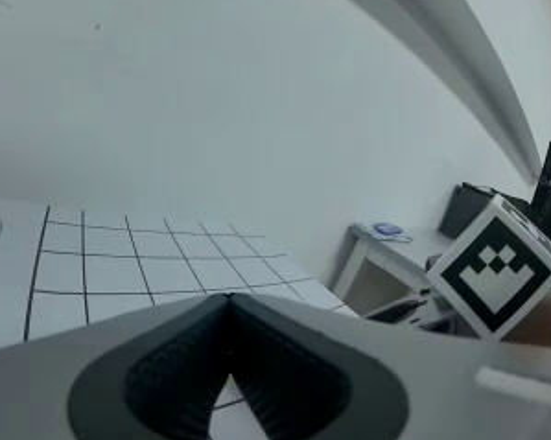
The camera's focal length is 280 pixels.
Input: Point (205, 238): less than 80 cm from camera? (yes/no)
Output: yes
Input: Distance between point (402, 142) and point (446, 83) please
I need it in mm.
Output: 325 mm
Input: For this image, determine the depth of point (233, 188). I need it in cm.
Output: 58.6 cm
